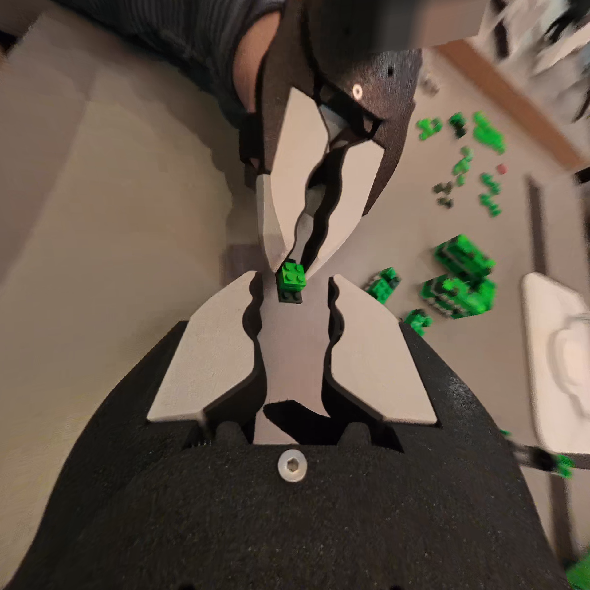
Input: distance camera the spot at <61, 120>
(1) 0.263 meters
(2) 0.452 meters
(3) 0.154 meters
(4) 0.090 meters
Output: (3) 0.154 meters
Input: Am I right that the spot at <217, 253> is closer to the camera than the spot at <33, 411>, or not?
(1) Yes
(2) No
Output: (2) No
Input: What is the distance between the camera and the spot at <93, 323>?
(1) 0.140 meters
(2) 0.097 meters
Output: (1) 0.140 meters
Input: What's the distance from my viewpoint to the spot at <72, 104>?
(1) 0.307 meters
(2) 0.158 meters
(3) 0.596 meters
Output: (2) 0.158 meters
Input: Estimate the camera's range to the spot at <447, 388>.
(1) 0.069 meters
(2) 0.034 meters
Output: (1) 0.069 meters
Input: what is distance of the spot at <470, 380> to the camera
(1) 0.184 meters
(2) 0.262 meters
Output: (2) 0.262 meters
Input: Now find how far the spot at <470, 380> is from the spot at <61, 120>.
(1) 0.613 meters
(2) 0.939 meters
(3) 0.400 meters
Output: (3) 0.400 meters
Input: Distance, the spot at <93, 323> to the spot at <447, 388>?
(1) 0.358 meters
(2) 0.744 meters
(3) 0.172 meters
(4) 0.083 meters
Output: (3) 0.172 meters
